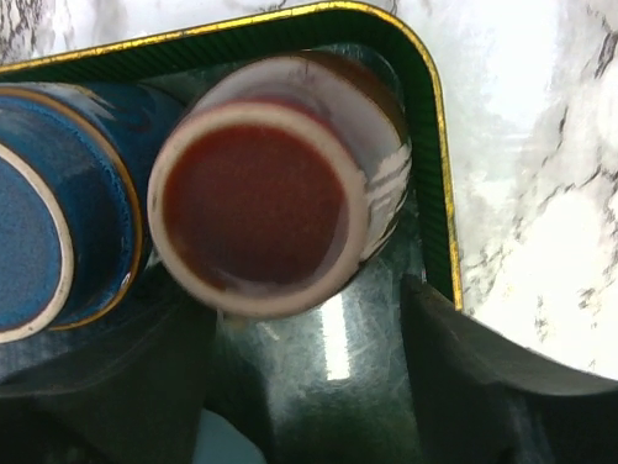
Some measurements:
- Where in the image do you see a brown mug, and how far from the camera (in inches)? If something is missing from the image, reply "skip".
- column 258, row 204, 3 inches
- how far point column 559, row 325 from point column 46, row 212
(in inches) Roughly is fine.
- 7 inches
